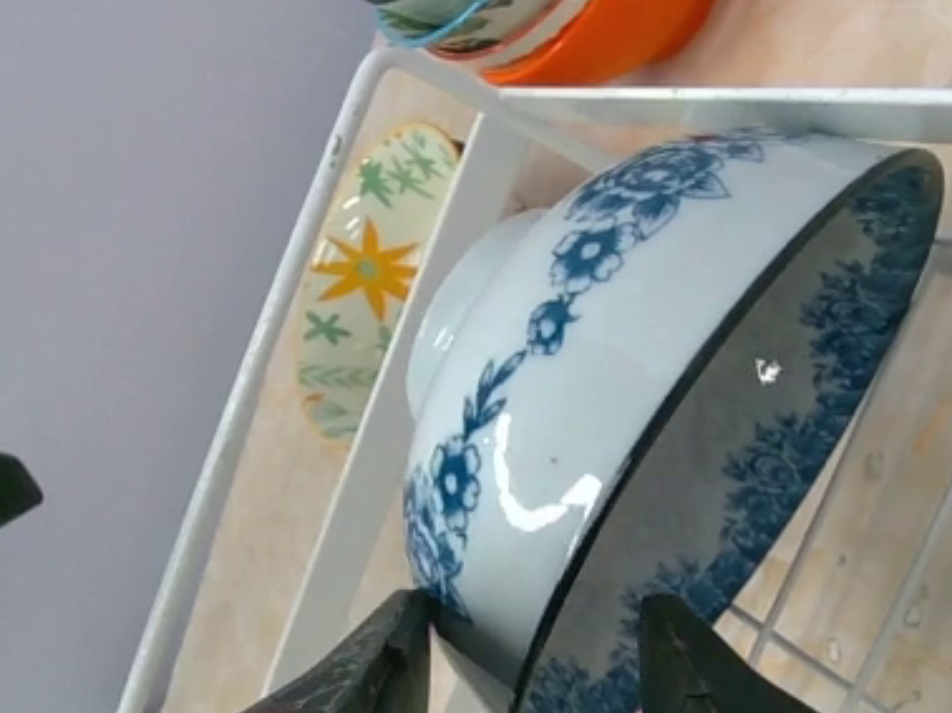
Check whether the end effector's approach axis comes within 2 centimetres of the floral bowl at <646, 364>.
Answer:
No.
